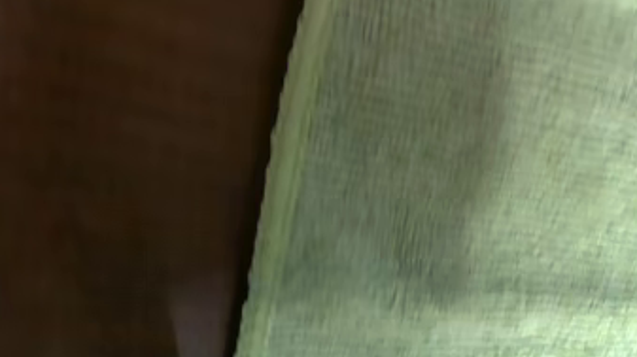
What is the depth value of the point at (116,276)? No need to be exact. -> 4 in
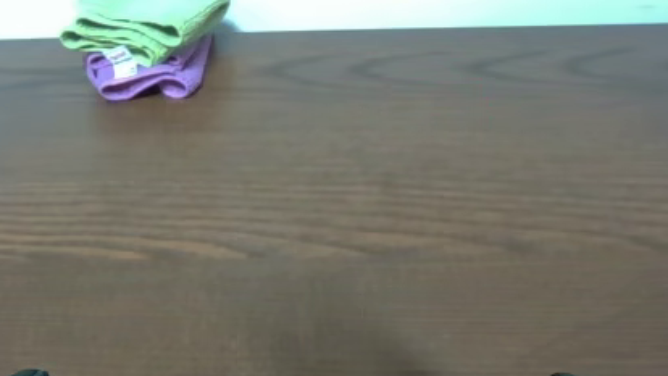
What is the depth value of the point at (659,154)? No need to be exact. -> 16 in
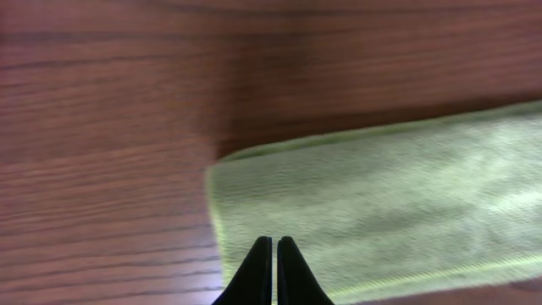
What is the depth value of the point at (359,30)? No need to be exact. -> 7 in
